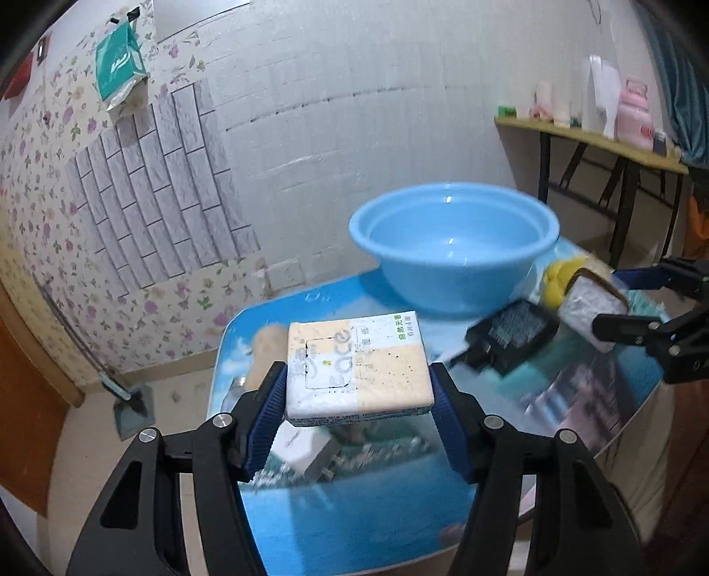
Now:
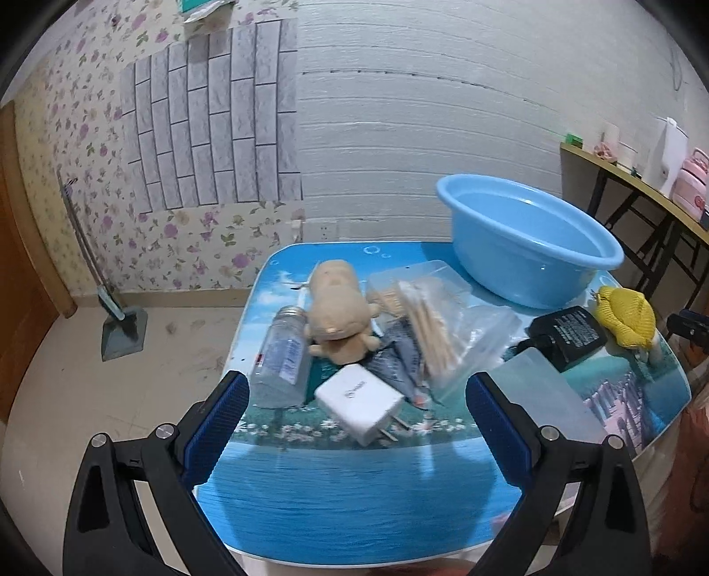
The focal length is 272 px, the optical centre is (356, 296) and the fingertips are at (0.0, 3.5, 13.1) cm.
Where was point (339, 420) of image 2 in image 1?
[289, 465]
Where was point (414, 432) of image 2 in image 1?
[354, 464]
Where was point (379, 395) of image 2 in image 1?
[313, 440]
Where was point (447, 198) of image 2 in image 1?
[355, 239]
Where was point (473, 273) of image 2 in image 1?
[404, 299]
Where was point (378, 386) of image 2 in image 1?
[310, 434]
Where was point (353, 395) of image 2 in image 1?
[292, 444]
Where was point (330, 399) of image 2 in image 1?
[278, 450]
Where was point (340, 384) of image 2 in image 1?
[282, 437]
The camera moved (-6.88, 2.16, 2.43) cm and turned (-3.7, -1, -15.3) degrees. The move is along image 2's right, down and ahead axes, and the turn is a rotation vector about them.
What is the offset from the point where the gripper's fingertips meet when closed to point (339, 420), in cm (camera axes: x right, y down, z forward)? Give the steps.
In image 1: (289, 465)
Lens distortion: too large to triangulate
Depth by eye ≈ 15.8 cm
Right of the camera ≈ -1.0 cm
Down from the camera ≈ 7.8 cm
From the fingertips = (right, down, depth) - fingertips = (-1.0, 7.8, 15.8) - (0.0, 3.5, 13.1) = (-1.0, 4.3, 2.7) cm
Between the fingers? no
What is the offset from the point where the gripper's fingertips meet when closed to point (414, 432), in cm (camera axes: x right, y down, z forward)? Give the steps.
In image 1: (354, 464)
Lens distortion: too large to triangulate
Depth by eye ≈ 16.5 cm
Right of the camera ≈ 3.9 cm
Down from the camera ≈ 9.2 cm
From the fingertips = (right, down, depth) - fingertips = (3.9, 9.2, 16.5) - (0.0, 3.5, 13.1) = (3.9, 5.7, 3.4) cm
Between the fingers? no
